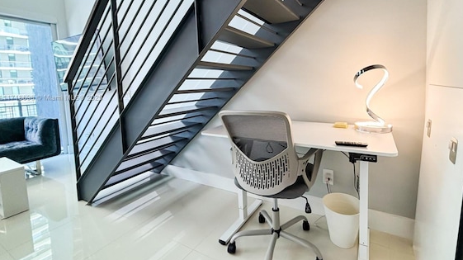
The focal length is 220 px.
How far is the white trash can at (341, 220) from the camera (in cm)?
152.1
